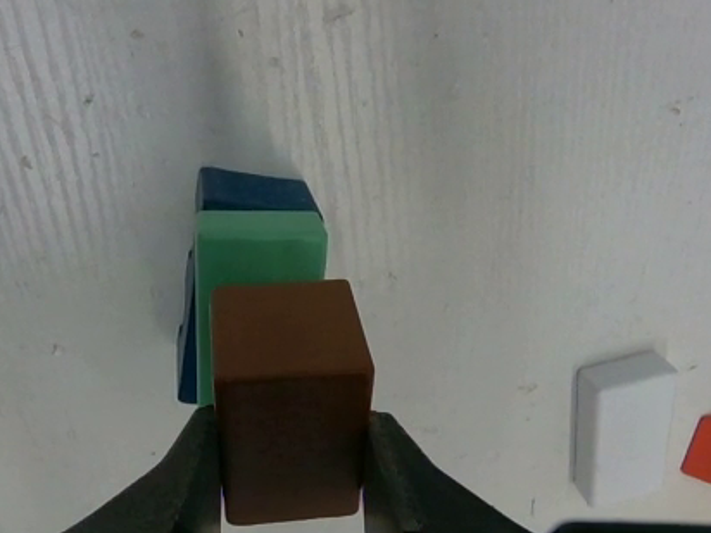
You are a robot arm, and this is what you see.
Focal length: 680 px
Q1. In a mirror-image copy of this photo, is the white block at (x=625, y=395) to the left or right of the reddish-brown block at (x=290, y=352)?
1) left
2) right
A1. 1)

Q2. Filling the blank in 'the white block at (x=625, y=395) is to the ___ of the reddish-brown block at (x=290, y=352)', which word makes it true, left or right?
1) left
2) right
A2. 2)

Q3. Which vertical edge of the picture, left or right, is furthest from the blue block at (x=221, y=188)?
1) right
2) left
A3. 1)

